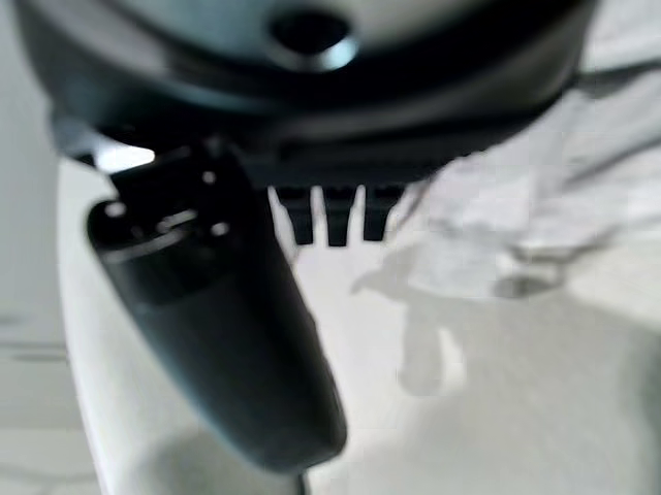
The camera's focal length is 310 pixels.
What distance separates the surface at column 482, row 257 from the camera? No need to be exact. 25 cm
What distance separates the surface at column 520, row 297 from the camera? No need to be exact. 25 cm
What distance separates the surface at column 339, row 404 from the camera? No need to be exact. 9 cm
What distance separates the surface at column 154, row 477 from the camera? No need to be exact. 29 cm
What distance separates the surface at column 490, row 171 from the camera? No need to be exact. 22 cm
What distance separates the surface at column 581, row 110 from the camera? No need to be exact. 19 cm
